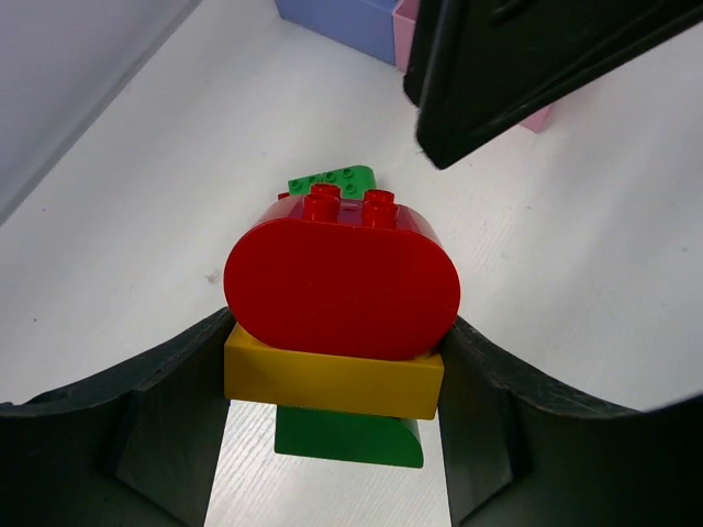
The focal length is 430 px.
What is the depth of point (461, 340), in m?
0.110
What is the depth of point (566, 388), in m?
0.083
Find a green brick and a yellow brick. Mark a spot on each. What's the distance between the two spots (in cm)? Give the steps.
Green brick: at (321, 434), depth ≈ 12.9 cm
Yellow brick: at (261, 373), depth ≈ 12.2 cm
Offset across the image ≈ 2.6 cm
Depth offset = 12.9 − 12.2 = 0.7 cm
Total distance = √(offset across the image² + depth offset²) = √(2.6² + 0.7²) = 2.7 cm
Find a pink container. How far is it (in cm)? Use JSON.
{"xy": [403, 27], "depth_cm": 40.0}
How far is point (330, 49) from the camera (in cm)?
48.3
